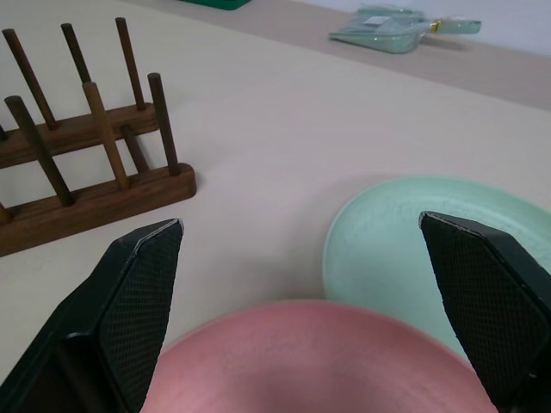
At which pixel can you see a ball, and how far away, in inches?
No ball in view.

